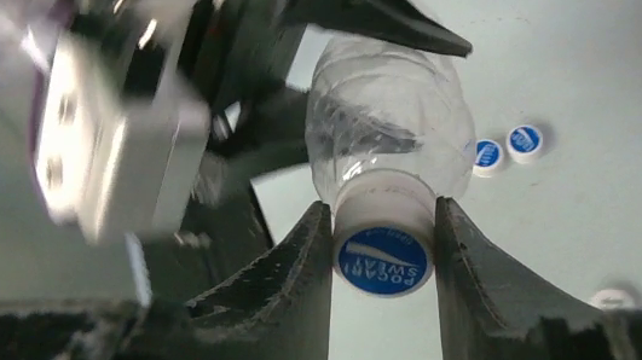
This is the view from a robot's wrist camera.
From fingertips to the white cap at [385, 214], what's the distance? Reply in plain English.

1.2cm from the fingertips.

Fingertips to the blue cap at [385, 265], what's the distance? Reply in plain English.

1.7cm, roughly.

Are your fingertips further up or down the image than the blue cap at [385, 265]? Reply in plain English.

In the image, the fingertips appear further up.

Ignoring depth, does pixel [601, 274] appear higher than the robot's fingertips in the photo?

No.

